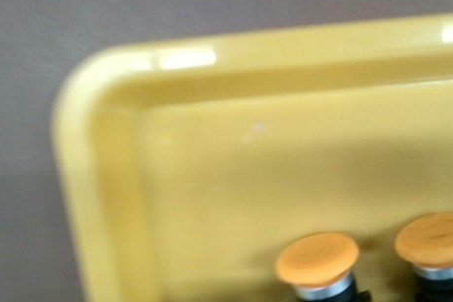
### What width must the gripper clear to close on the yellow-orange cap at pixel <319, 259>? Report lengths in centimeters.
3.8 cm

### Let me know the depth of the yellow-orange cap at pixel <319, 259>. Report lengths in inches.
7.1 in

